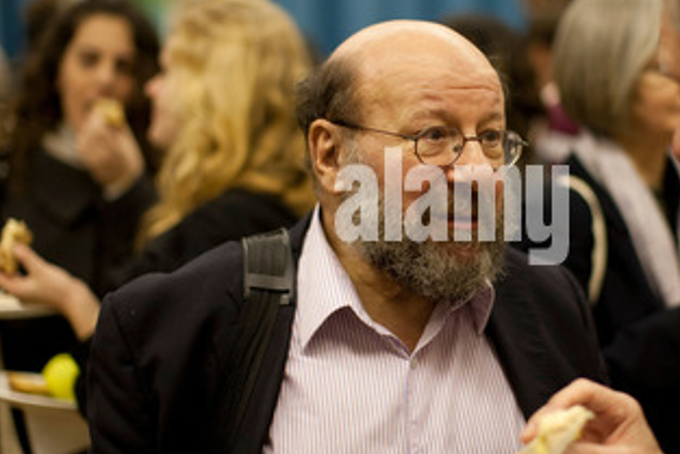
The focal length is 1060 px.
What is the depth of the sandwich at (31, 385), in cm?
236.7
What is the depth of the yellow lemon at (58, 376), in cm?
231.4
